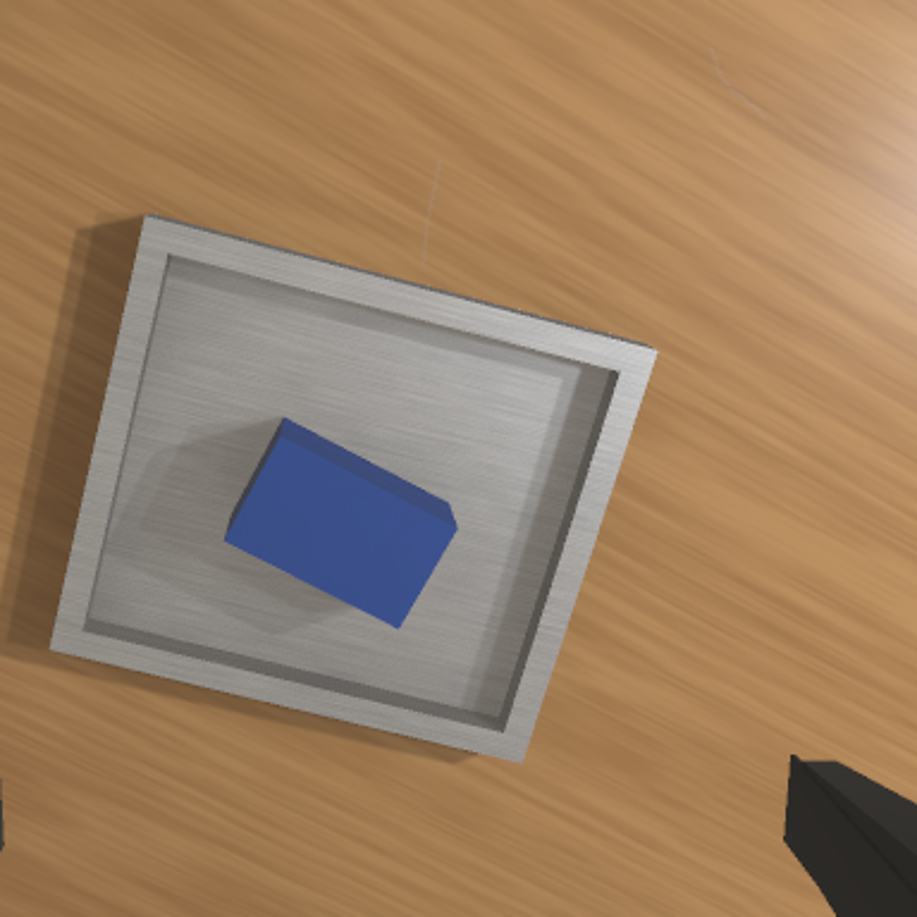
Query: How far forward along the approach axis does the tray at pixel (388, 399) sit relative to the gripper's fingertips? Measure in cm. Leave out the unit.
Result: 13.9
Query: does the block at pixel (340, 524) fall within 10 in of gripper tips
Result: yes
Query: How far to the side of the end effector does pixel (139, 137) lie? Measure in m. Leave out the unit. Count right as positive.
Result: -0.049
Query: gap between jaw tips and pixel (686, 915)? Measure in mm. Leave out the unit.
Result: 203
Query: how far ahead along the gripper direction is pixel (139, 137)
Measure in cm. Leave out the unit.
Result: 14.0
